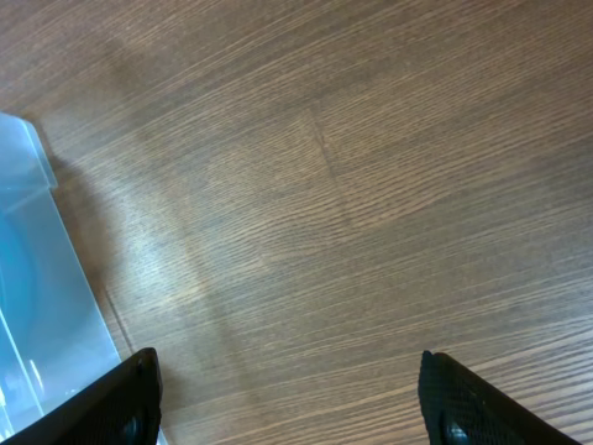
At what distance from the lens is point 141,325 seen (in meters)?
0.35

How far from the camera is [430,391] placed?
0.09 metres

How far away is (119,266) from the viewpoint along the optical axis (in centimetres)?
34.7

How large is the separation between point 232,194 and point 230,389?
0.16 metres

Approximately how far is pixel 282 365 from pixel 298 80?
0.22m

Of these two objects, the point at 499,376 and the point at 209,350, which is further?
the point at 209,350

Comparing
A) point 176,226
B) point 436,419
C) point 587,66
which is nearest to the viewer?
point 436,419

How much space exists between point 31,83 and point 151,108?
0.401 feet

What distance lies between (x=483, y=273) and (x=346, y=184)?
0.12 m

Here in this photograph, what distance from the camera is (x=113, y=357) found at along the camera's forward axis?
34.1 cm

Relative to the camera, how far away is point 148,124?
332 mm

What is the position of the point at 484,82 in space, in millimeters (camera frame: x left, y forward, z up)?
(-130, 273, 97)

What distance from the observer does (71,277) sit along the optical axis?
1.103 feet

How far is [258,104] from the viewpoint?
12.18 inches

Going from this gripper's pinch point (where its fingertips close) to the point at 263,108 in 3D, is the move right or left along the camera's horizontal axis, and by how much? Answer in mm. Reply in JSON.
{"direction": "left", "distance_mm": 26}

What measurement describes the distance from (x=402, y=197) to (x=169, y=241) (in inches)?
7.50

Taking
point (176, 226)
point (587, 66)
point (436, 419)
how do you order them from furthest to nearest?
point (176, 226) → point (587, 66) → point (436, 419)

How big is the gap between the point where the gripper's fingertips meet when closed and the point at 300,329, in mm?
225

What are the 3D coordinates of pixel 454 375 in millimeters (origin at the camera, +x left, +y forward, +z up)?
(-31, 78, -30)

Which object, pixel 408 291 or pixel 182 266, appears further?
pixel 182 266

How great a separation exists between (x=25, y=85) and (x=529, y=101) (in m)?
0.41

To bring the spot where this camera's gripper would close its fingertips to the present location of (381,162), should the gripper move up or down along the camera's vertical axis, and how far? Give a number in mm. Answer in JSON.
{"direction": "up", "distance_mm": 78}

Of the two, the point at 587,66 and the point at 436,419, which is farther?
the point at 587,66

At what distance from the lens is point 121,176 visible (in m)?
0.34

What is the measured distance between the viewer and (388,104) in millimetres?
288

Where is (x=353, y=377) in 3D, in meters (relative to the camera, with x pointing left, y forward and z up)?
(-0.044, 0.308, -0.119)

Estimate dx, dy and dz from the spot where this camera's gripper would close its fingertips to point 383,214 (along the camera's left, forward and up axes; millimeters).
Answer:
(-63, 199, 40)
